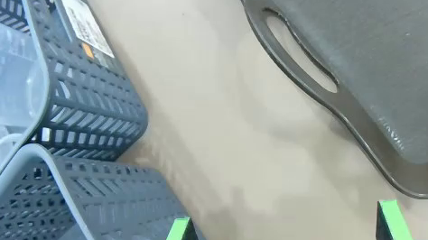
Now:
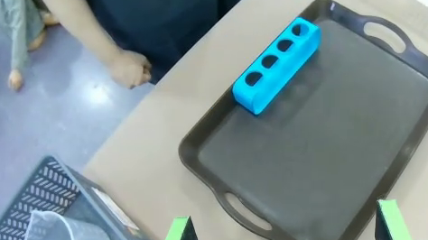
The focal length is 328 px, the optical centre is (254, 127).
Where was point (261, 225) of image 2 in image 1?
[320, 80]
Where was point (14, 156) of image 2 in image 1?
hidden
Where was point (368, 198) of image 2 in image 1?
out of view
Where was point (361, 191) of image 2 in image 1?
out of view
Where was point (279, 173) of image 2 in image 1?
[369, 0]
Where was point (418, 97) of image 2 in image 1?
out of view
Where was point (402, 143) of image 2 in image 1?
out of view
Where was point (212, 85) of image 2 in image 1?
out of view
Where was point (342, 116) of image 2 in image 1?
out of view
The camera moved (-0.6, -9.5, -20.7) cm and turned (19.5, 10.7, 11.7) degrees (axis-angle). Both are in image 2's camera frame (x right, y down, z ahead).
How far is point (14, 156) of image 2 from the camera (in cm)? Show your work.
Same point in image 1: hidden, so can't triangulate
Depth by eye ≈ 160.0 cm
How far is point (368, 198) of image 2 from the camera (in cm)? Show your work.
Same point in image 1: out of view, so can't triangulate
Depth by eye ≈ 45.1 cm
